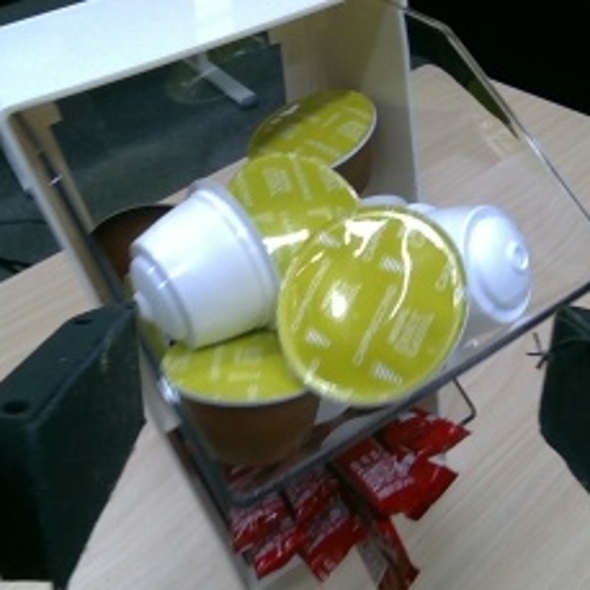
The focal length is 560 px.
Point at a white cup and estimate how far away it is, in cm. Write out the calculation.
Position in the image: (204, 276)
Endpoints: (156, 224), (254, 326)
Size in the image = sqrt((254 - 156)^2 + (326 - 224)^2) = 141 px
Real size ≈ 4.0 cm
Depth = focal length * real size / size in the image = 560 * 4.0 / 141 = 15.9 cm
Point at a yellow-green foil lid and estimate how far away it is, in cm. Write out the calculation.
Position in the image: (372, 292)
Endpoints: (284, 352), (460, 264)
Size in the image = sqrt((460 - 284)^2 + (352 - 264)^2) = 197 px
Real size ≈ 5.1 cm
Depth = focal length * real size / size in the image = 560 * 5.1 / 197 = 14.5 cm
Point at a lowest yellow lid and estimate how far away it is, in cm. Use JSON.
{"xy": [230, 372], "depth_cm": 15.4}
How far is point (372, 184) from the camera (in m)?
0.237
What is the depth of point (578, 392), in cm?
8.8
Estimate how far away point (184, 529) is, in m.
0.322
